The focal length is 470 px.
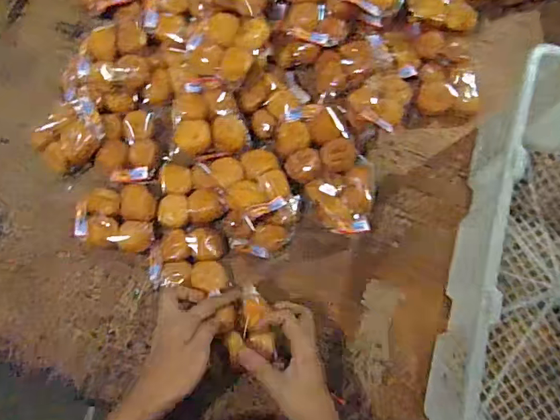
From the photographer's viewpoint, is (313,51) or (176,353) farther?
(313,51)

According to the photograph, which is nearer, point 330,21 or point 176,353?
point 176,353

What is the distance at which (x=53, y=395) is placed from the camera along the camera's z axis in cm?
59.8

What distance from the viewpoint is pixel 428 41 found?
70.7cm

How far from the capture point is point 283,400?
0.53 metres

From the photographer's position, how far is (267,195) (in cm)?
62.7

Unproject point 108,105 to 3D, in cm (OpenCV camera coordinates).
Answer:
(-24.7, -15.1, 66.8)

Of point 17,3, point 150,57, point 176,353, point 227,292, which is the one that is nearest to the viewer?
point 176,353

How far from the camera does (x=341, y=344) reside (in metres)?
0.66

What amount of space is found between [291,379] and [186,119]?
0.35 metres

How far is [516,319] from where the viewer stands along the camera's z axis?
682 mm

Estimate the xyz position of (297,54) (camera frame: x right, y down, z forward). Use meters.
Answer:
(0.025, -0.230, 0.702)

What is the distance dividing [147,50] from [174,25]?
2.04 inches

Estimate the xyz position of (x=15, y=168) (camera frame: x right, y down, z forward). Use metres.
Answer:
(-0.379, -0.059, 0.653)

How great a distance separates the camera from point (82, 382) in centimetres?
60.6

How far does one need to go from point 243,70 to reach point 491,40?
41.6 cm

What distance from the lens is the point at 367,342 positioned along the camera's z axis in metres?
0.66

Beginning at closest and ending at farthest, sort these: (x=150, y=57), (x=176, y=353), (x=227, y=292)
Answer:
1. (x=176, y=353)
2. (x=227, y=292)
3. (x=150, y=57)

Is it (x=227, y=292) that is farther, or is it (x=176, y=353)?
(x=227, y=292)

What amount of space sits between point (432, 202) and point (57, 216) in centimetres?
53.8

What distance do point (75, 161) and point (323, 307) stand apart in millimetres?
399

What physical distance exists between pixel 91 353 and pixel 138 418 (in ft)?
0.58

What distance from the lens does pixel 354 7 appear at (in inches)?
25.62
